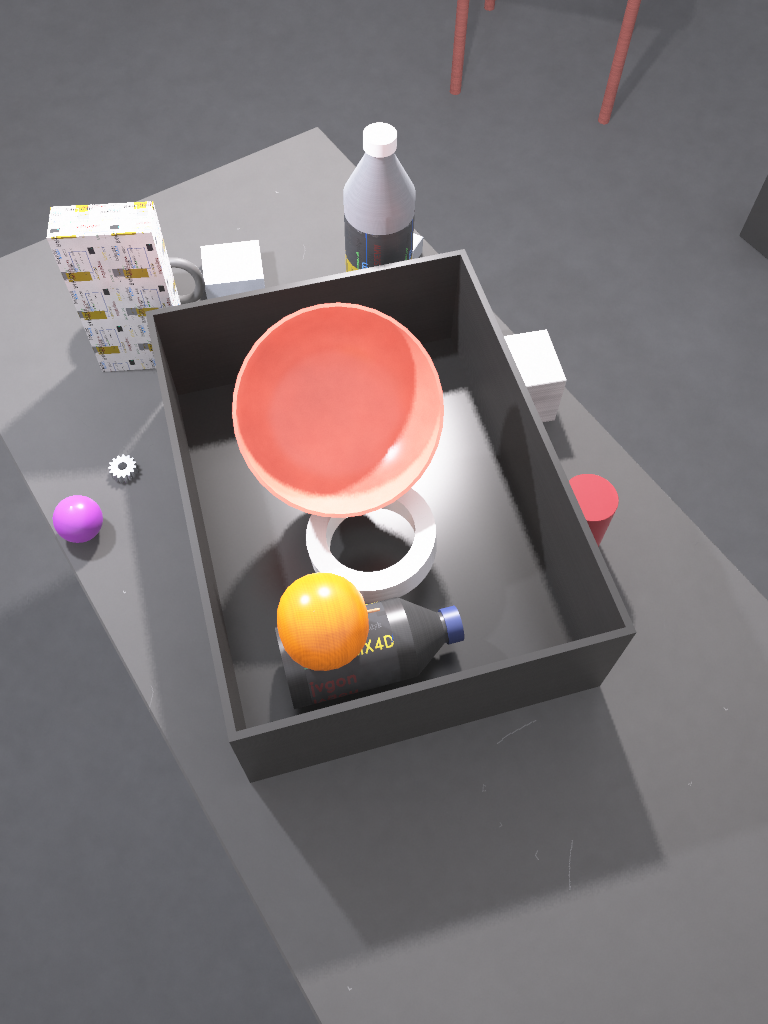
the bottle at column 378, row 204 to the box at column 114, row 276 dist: 24.7 cm.
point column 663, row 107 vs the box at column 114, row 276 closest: The box at column 114, row 276.
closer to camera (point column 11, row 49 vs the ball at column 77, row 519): The ball at column 77, row 519.
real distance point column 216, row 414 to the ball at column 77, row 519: 17.8 cm.
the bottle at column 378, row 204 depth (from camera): 81.1 cm.
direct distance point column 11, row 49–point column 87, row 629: 168.5 cm.
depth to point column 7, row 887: 131.7 cm.
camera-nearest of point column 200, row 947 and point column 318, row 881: Point column 318, row 881.
